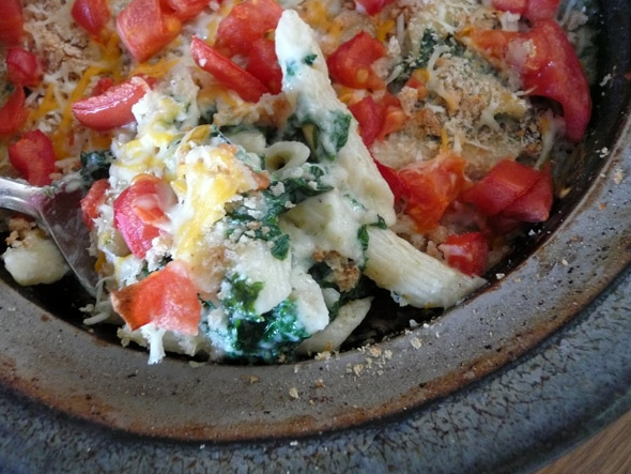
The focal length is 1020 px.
Tell me if the diced tomato at (543, 67) is wider than 3 centimeters. (yes/no) Answer: No
What's the span of the diced tomato at (543, 67) along its longest direction? (in centimeters) Number only. Answer: 3.7
